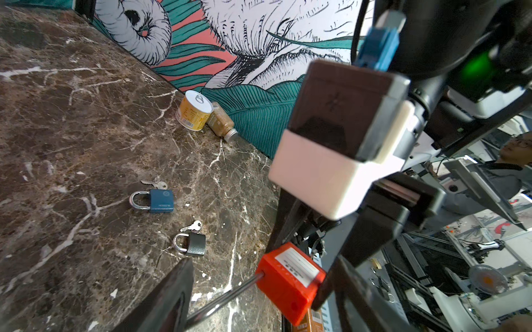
Operator: Scanning the photo from left to right, which object comes up first: the blue padlock at pixel column 161, row 197 or the red padlock at pixel column 294, row 277?
Robot: the blue padlock
Operator: First claim: the blue padlock at pixel column 161, row 197 is not nearer the camera than the red padlock at pixel column 294, row 277. Second claim: the red padlock at pixel column 294, row 277 is not nearer the camera than the blue padlock at pixel column 161, row 197. Which is accurate, the second claim or the first claim?
Robot: the first claim
Operator: Which arrow key, left or right, moves a cursor on this image from the dark grey padlock at pixel column 194, row 249 toward the red padlock at pixel column 294, row 277?
Robot: right
Operator: Would the red padlock at pixel column 294, row 277 take up less of the picture if it were relocated to the dark grey padlock at pixel column 194, row 249's position?
Robot: yes
